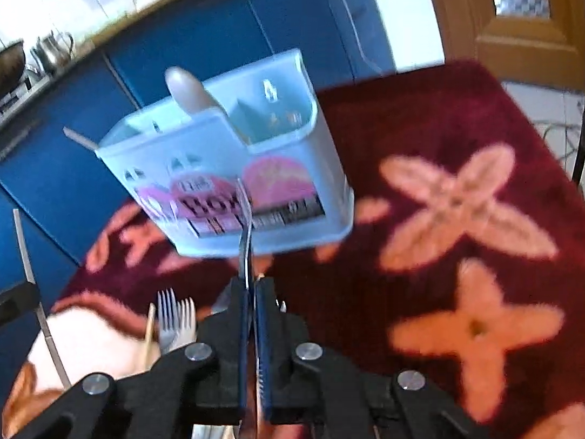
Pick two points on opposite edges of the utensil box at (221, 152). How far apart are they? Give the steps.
Actual size ≈ 15.9 cm
Opposite edges: (210, 79), (237, 255)
Apparent size = √((237 - 210)² + (255 - 79)²) = 178 px
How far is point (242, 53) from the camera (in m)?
0.92
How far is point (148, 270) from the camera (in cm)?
34.8
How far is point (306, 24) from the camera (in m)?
1.05
